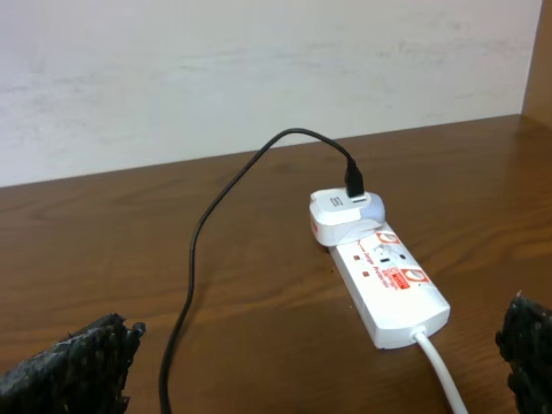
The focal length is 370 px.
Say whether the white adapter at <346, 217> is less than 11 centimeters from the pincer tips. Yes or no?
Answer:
No.
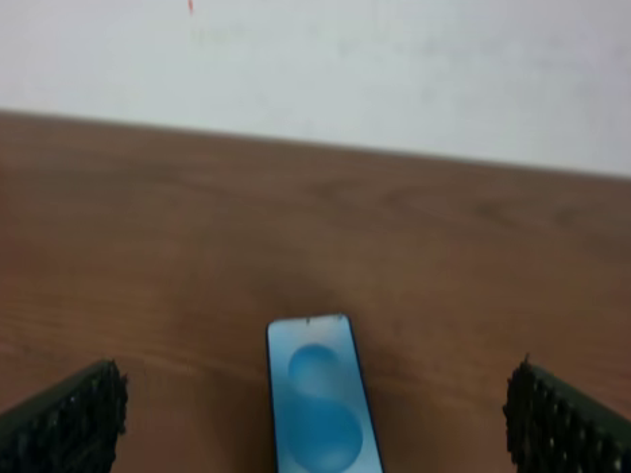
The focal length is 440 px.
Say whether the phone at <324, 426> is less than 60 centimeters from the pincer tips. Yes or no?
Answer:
Yes.
